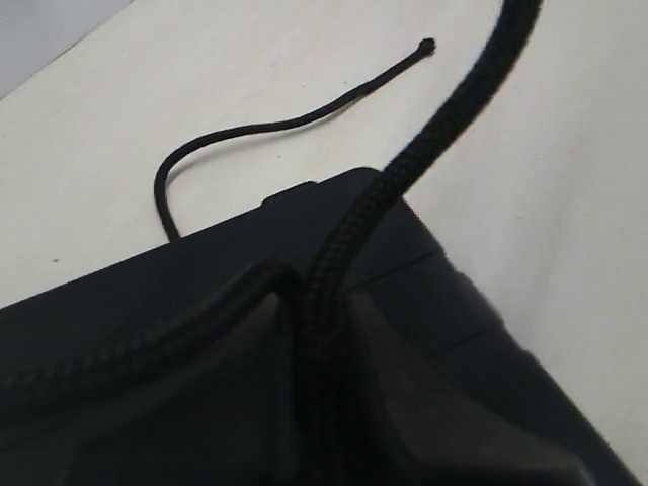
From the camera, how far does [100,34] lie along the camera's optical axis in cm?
44.8

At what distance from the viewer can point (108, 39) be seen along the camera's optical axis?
0.446 m

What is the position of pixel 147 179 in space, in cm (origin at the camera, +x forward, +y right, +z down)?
(33.7, -11.8, -2.7)

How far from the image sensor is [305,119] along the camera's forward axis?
359 millimetres

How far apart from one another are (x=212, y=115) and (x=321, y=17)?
6.17 inches

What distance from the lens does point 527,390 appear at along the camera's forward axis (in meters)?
0.176

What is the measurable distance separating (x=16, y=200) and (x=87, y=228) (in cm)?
5.9

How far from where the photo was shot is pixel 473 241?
0.963ft

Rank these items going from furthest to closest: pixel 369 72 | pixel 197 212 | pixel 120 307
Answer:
pixel 369 72
pixel 197 212
pixel 120 307

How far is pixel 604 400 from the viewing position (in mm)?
234

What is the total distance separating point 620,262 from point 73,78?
16.36 inches

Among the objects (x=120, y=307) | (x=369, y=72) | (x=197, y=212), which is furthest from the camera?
(x=369, y=72)

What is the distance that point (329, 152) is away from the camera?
13.64 inches

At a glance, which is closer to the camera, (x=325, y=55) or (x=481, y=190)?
(x=481, y=190)

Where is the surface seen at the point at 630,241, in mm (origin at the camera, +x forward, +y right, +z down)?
(289, 177, 12)

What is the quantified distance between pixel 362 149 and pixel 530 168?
110 mm

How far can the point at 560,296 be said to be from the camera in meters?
0.269

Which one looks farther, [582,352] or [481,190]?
[481,190]

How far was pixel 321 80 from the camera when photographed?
1.305 ft

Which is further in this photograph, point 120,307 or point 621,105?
point 621,105

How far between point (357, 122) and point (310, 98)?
0.045 m

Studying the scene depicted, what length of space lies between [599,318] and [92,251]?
0.940 ft

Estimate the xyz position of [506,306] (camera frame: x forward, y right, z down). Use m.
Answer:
(0.266, 0.098, 0.046)
